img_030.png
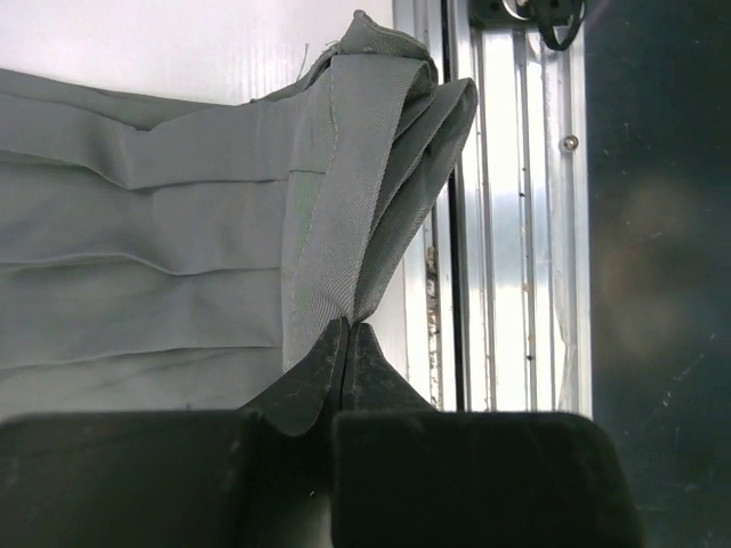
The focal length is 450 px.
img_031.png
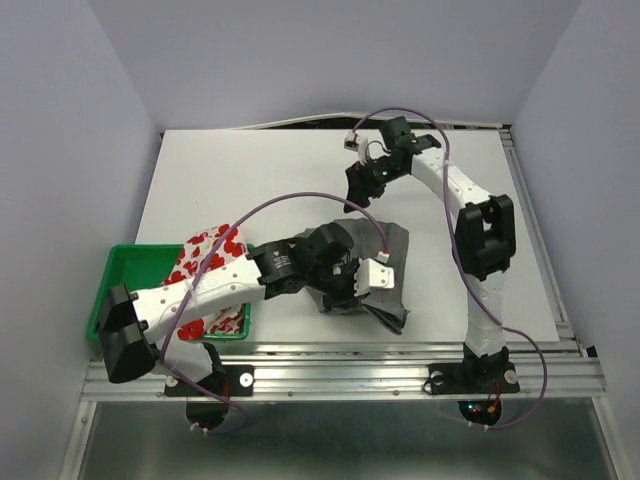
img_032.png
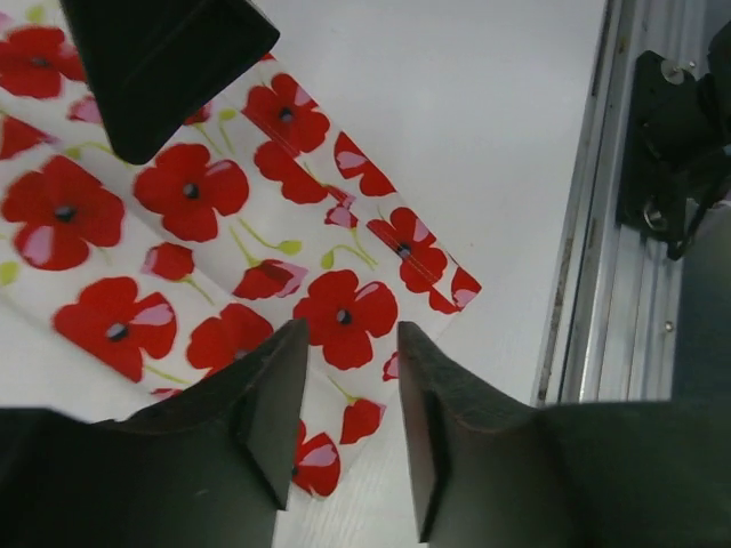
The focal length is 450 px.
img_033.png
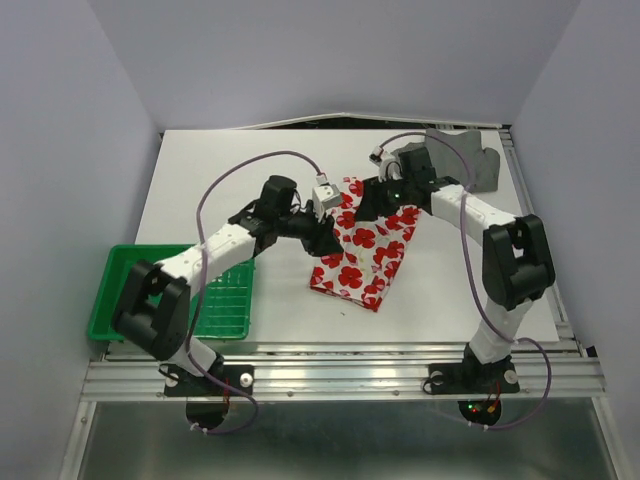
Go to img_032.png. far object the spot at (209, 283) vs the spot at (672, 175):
spot at (672, 175)
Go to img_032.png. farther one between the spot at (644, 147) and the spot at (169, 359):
spot at (644, 147)
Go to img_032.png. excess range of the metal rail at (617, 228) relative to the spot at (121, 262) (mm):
140
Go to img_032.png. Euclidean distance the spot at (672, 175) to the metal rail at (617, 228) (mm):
88
